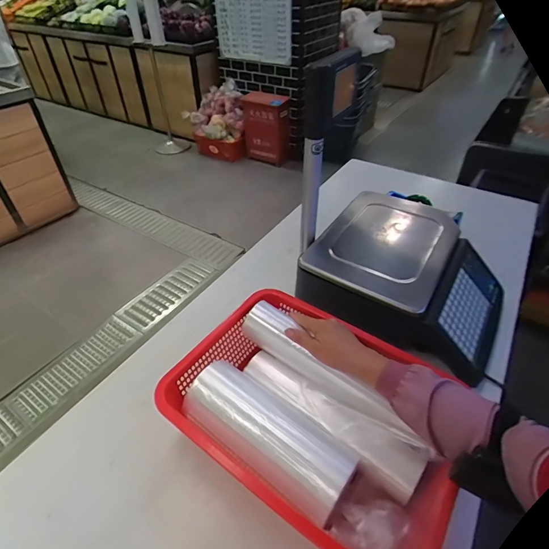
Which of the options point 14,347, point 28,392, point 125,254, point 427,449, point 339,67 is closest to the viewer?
point 427,449

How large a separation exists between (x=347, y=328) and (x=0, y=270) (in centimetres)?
241.3

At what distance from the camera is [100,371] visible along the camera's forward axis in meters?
1.764

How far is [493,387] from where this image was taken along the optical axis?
66.1 centimetres

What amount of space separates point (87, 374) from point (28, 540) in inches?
53.51

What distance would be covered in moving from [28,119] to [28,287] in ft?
3.503

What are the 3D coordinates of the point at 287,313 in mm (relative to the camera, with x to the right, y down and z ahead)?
(25, 73, 669)

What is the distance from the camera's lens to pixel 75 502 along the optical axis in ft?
1.788

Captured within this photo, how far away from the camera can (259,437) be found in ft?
1.690

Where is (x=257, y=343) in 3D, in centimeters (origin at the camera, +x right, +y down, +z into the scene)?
(-3.1, 12.5, 64.4)

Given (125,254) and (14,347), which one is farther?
(125,254)

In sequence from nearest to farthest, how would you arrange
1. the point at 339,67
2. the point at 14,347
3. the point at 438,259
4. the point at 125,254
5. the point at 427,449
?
the point at 427,449 → the point at 339,67 → the point at 438,259 → the point at 14,347 → the point at 125,254

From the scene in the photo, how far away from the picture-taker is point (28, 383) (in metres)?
1.721

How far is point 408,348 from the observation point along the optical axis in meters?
0.719

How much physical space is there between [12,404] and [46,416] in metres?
0.203

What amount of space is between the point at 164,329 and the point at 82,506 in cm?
32.6

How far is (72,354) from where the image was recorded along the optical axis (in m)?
1.850

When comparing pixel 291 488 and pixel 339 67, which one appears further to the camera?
pixel 339 67

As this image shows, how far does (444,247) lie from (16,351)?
2405 mm

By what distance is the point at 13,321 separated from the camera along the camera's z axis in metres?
2.138

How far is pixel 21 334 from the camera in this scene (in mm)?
2151

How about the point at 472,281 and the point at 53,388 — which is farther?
the point at 53,388

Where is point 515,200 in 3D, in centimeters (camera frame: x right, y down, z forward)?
(77.5, -23.8, 115.0)
